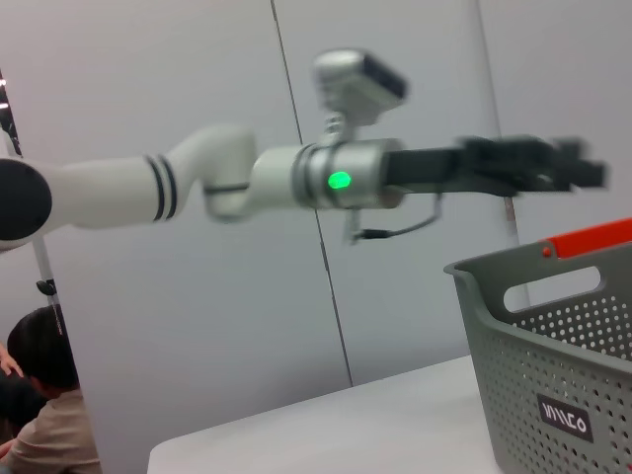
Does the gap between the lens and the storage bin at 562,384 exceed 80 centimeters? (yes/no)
No.
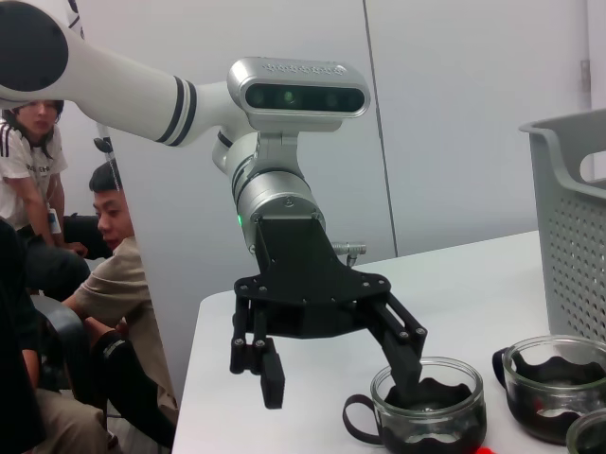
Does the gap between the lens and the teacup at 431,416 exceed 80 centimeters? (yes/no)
No.
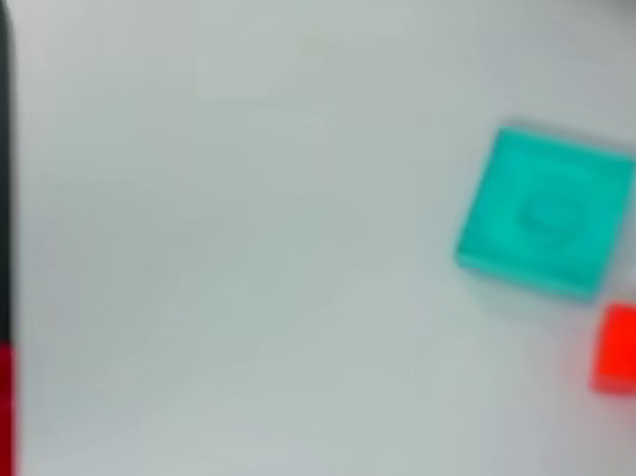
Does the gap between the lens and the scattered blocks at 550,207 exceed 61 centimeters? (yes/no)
No.
